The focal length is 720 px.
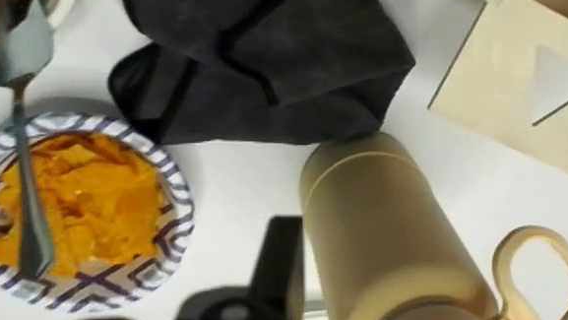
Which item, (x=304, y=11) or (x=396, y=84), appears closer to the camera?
(x=304, y=11)

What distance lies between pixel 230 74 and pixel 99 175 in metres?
0.12

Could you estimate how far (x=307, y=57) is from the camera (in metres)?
0.47

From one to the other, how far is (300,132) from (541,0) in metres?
0.18

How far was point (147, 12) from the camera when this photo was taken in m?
0.47

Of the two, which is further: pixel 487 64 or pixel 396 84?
pixel 396 84

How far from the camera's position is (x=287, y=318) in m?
0.13

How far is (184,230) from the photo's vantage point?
516 mm

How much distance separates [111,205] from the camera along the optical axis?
520 millimetres

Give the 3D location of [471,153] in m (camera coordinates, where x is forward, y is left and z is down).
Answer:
(0.556, -0.147, -0.005)

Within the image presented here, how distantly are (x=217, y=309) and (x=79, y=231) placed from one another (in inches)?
17.09

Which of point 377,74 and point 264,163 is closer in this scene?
point 377,74

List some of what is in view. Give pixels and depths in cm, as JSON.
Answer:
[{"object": "chip bowl", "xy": [91, 207], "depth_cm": 52.7}, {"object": "dark cloth", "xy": [273, 38], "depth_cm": 46.9}, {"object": "tan bottle", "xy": [393, 236], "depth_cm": 39.6}]

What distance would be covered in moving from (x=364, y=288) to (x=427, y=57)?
21.9 cm

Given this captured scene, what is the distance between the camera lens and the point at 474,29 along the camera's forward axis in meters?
0.38

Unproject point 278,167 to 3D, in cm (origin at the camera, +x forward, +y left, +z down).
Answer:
(54.5, 0.4, 0.6)

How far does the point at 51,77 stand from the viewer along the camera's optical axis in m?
0.51

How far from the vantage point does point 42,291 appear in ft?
1.75
